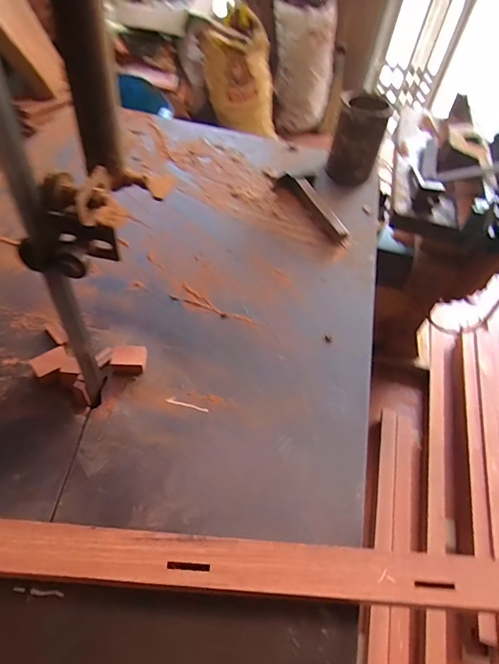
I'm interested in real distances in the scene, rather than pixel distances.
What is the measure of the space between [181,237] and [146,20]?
2.04 metres

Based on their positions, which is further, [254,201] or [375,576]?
[254,201]

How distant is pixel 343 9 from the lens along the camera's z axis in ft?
7.12

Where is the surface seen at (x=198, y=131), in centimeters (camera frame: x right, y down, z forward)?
(-13.8, -54.1, 115.4)

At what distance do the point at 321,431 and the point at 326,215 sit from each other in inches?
19.05

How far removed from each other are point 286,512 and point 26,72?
6.150 ft

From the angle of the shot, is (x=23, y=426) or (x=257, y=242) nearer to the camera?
(x=23, y=426)

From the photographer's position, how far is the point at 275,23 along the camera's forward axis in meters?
2.32

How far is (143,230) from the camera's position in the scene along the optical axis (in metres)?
0.87

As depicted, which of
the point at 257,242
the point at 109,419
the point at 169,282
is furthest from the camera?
the point at 257,242

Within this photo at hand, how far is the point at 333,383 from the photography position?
721mm

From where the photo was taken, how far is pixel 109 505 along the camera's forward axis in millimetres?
553

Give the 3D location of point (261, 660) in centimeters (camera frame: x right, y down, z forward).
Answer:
(1.3, 36.5, 47.5)

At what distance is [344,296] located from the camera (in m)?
0.85

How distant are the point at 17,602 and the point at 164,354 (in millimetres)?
367

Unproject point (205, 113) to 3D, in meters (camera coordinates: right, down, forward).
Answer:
(-0.244, -1.218, 2.382)

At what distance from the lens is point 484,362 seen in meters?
1.64

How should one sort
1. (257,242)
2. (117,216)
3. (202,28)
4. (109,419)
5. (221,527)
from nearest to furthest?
(117,216) < (221,527) < (109,419) < (257,242) < (202,28)

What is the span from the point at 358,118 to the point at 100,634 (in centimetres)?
99.9

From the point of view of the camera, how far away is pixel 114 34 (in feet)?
7.10

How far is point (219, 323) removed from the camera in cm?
75.2

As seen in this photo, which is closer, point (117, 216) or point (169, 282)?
point (117, 216)

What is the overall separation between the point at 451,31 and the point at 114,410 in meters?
2.45
